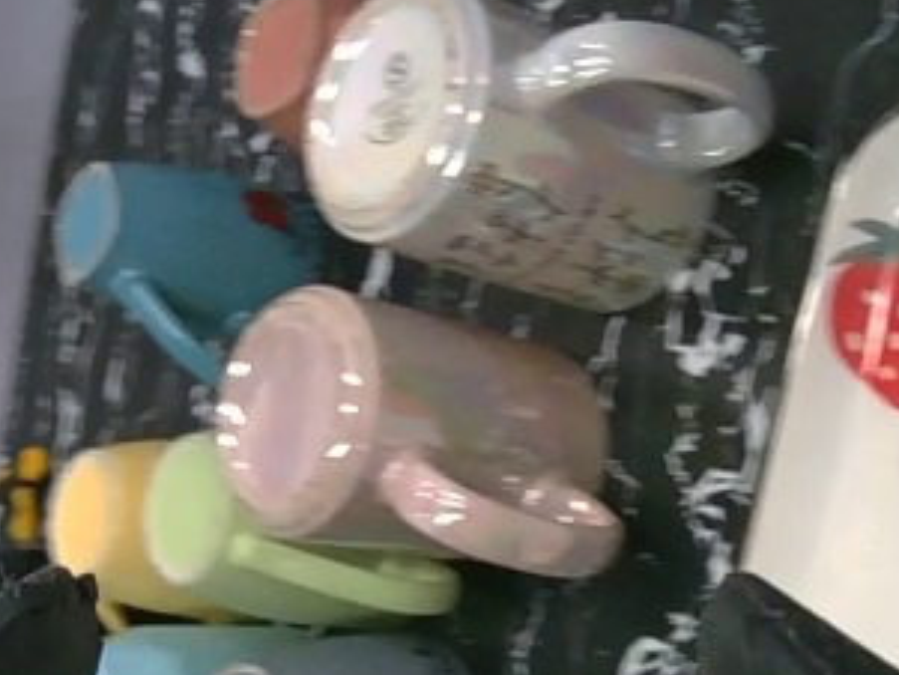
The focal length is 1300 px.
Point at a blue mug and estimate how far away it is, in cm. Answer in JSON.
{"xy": [177, 237], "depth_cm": 58.0}
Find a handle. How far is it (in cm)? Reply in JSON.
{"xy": [545, 536], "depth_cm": 40.3}
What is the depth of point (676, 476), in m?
0.451
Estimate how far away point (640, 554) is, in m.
0.457
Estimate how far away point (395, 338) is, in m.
0.418
